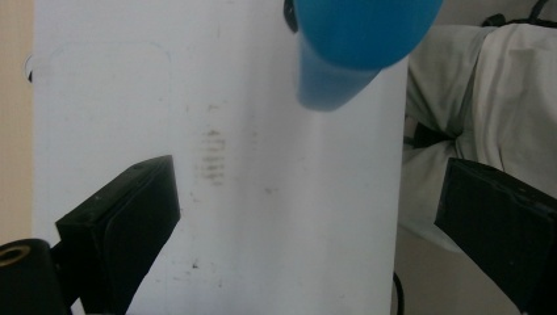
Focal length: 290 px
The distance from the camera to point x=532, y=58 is 37.3 centimeters.
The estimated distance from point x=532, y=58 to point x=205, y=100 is 43.3 centimeters.
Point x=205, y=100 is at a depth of 37.1 centimeters.
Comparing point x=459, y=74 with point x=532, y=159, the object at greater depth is point x=459, y=74.
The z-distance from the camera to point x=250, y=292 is 37.4 centimeters.
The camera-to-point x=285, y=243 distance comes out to 36.7 centimeters.
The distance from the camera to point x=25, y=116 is 41.6 centimeters.
